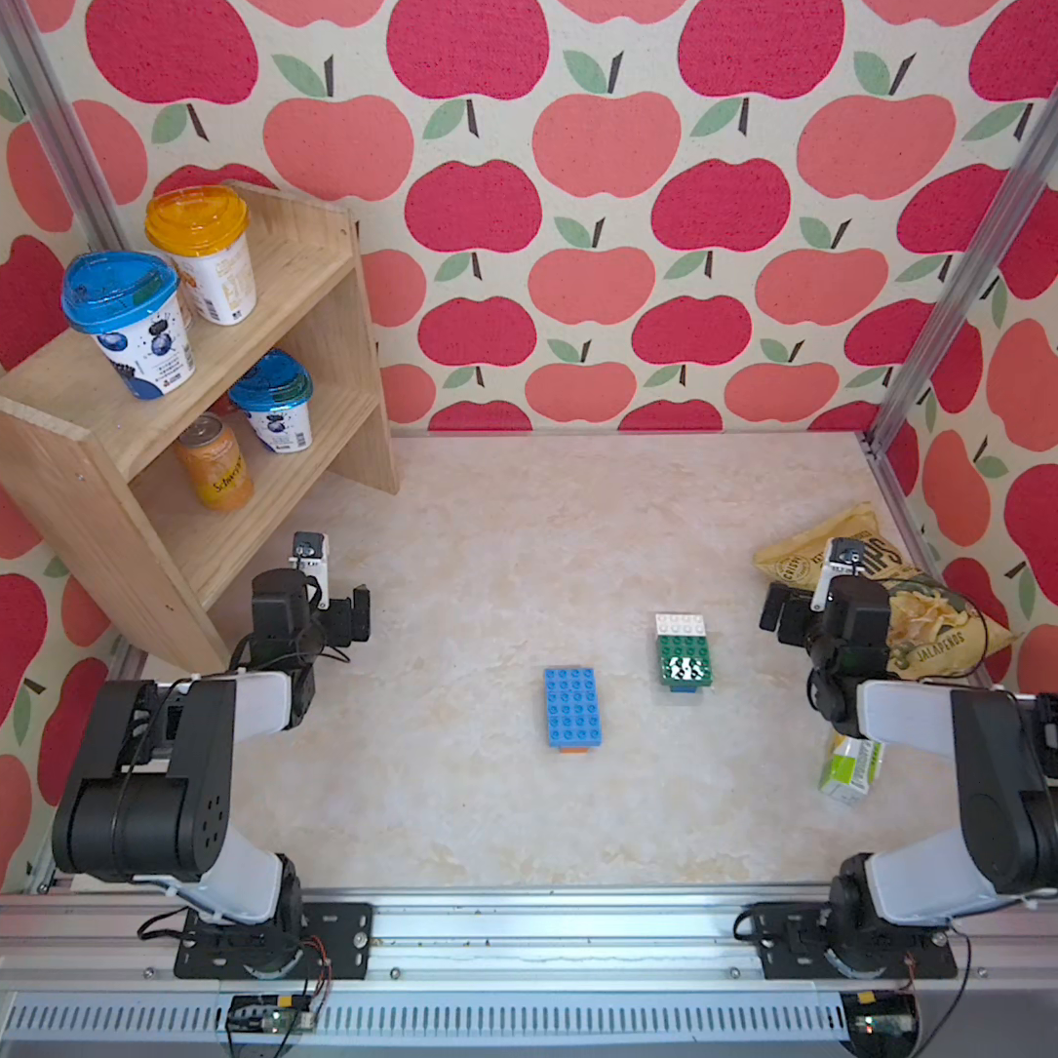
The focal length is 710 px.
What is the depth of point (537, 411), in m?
1.25
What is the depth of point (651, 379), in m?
1.20
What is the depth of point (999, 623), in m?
0.94
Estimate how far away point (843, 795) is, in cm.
83.8
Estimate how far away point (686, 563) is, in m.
1.08
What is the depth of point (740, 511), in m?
1.14
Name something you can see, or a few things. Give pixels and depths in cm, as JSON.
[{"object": "wooden shelf unit", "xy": [215, 392], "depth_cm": 68.4}, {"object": "orange drink can", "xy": [216, 466], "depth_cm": 79.8}, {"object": "small blue lid cup", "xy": [275, 391], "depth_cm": 84.7}]
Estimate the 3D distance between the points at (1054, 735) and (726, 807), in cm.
40.9
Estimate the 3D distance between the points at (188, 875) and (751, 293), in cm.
100.4
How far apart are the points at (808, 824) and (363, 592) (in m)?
0.60
